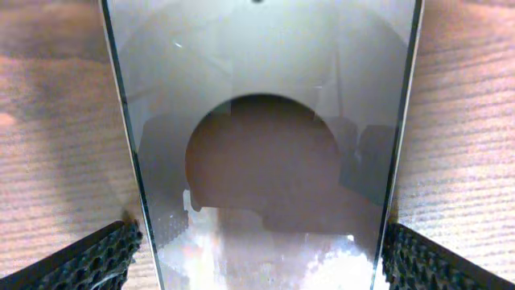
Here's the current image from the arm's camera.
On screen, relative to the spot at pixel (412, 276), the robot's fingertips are higher.
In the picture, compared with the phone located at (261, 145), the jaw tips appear lower.
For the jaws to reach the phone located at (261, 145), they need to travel 0.2 centimetres to the right, 3.8 centimetres up and 0.2 centimetres back.
